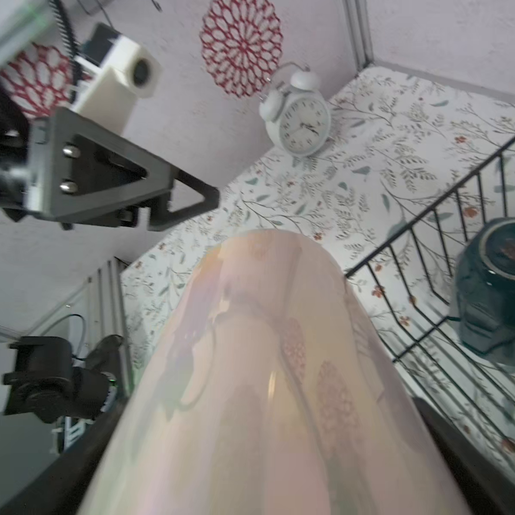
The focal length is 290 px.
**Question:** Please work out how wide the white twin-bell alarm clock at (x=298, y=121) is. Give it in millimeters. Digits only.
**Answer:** 113

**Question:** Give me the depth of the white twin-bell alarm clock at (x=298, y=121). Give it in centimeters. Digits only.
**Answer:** 50.2

